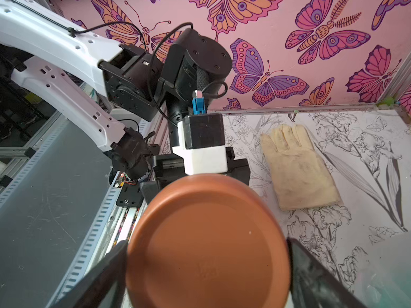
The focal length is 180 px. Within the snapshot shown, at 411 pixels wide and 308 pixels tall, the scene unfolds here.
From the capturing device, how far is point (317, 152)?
1.593 feet

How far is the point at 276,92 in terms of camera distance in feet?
2.055

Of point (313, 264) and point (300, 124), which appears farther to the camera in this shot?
point (300, 124)

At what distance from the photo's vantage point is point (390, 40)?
18.36 inches

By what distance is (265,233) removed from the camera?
0.082 meters

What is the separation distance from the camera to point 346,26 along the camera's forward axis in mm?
455

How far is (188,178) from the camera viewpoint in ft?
0.295

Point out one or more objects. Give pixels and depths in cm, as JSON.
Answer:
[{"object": "brown lid", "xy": [208, 249], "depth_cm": 8.3}, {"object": "pale glove", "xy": [299, 167], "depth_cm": 46.0}]

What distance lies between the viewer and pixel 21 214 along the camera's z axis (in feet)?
1.725

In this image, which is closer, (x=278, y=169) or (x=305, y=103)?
(x=278, y=169)

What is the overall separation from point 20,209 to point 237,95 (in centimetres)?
76.7

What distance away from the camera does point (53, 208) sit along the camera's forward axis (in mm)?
520

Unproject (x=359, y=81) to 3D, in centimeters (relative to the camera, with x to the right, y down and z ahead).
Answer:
(49.2, -21.5, 56.0)

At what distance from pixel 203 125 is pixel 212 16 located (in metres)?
0.478

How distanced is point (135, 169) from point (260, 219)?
453 mm

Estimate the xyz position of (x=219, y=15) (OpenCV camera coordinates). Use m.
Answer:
(0.037, -0.351, 0.476)

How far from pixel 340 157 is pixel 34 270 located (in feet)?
2.612

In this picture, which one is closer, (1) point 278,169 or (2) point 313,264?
(2) point 313,264
